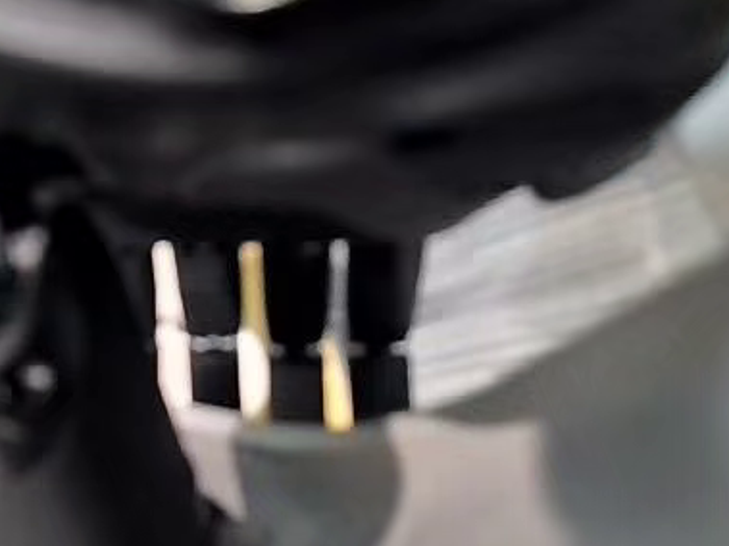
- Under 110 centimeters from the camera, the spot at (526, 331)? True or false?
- true
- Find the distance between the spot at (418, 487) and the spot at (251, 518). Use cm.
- about 3.1 centimeters
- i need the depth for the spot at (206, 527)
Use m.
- about 0.076 meters
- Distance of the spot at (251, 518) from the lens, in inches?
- about 3.9 inches
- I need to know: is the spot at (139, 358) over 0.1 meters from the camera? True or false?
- false
